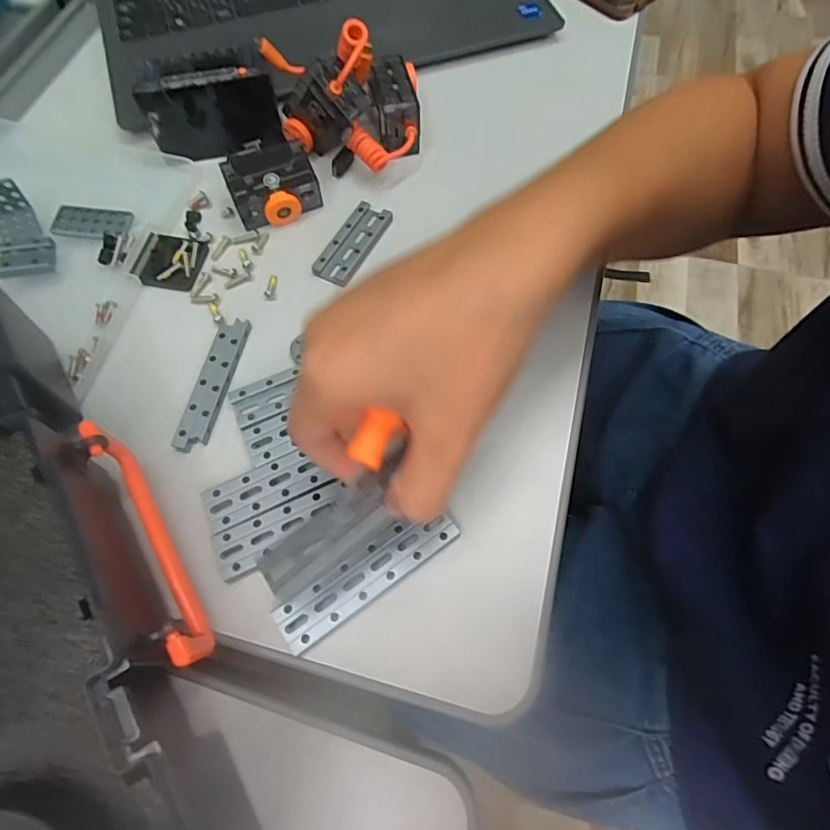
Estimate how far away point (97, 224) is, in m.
0.353
